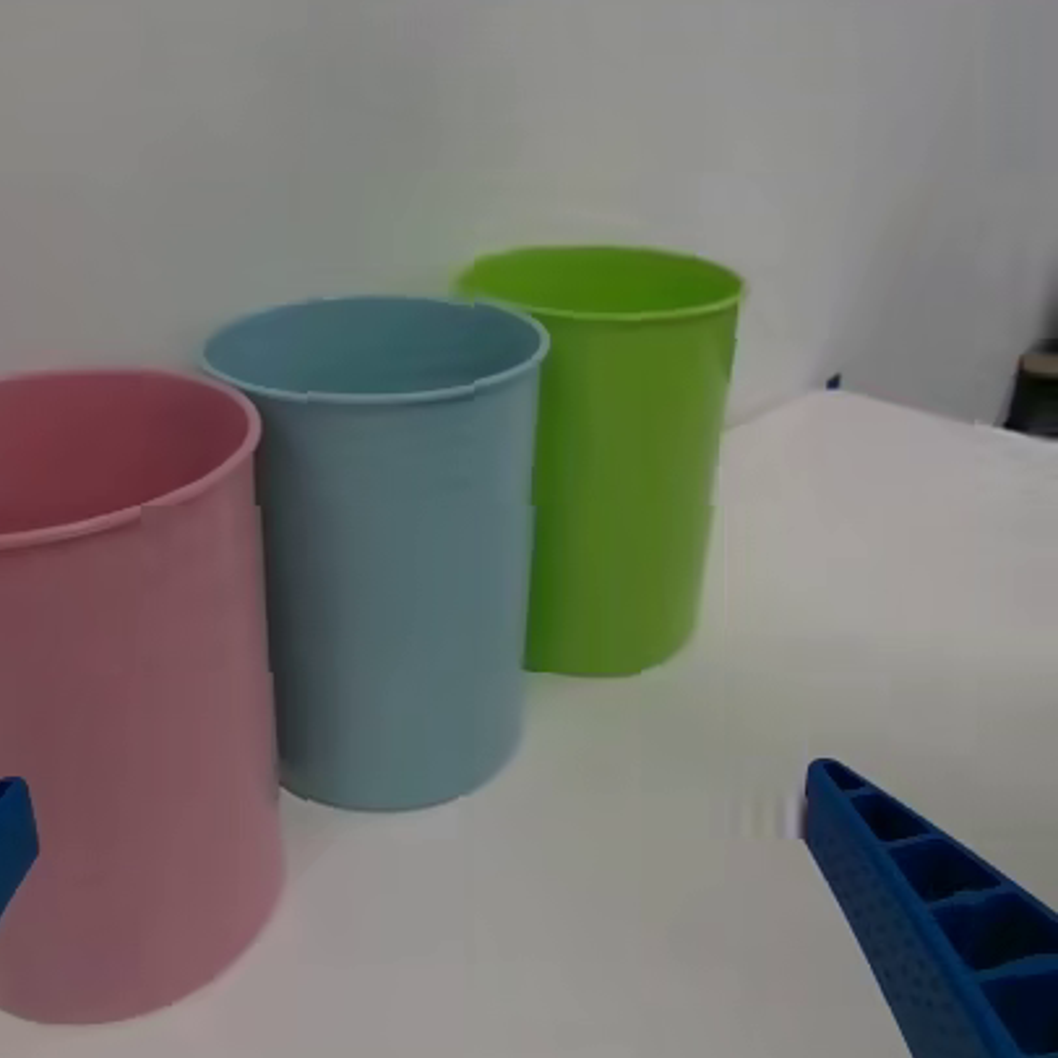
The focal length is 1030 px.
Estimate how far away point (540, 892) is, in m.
0.47
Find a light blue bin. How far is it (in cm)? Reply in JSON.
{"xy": [394, 480], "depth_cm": 43.3}
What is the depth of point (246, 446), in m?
0.37
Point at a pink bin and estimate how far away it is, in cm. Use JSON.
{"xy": [95, 595], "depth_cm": 32.9}
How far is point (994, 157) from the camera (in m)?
1.16
